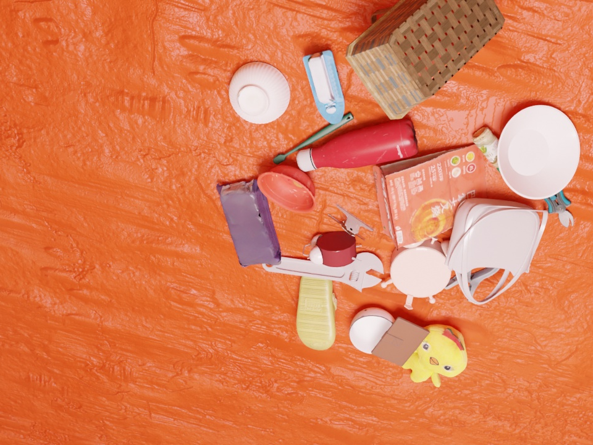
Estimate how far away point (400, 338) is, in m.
1.278
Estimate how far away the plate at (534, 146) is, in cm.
107.6
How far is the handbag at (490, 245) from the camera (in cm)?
115.3
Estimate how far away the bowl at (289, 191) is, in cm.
115.1
